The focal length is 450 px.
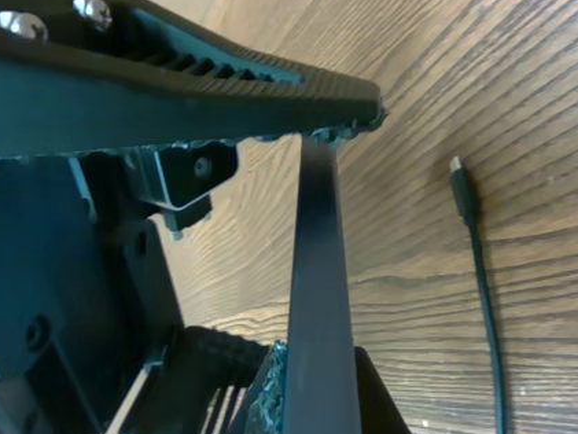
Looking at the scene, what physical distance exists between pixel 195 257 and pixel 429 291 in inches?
15.56

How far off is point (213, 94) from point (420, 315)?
0.618 feet

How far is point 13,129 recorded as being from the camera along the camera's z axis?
7.3 cm

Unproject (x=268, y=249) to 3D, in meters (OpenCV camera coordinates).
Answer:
(-0.017, 0.028, 0.392)

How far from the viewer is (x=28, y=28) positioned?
0.08 m

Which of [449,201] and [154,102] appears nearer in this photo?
[154,102]

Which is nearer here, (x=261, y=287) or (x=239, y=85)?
(x=239, y=85)

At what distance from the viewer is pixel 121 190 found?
0.492 feet

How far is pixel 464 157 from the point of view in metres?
0.21

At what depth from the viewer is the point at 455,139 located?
211 millimetres

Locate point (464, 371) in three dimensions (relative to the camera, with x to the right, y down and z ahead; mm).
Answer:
(83, 73, 204)

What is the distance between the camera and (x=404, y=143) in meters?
0.24

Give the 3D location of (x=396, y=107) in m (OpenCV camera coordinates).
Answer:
(0.062, -0.063, 0.250)

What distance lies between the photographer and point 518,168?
0.18 m

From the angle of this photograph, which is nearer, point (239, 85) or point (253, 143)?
point (239, 85)

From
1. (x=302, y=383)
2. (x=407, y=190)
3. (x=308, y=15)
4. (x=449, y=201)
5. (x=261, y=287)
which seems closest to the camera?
(x=302, y=383)

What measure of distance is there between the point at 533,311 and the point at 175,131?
16.2cm

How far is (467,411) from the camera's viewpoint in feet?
0.66

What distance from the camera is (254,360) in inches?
6.48

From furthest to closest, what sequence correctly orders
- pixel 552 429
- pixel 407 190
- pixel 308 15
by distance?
pixel 308 15 → pixel 407 190 → pixel 552 429

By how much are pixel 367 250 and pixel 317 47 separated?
160 millimetres

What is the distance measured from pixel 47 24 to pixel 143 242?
0.251 feet
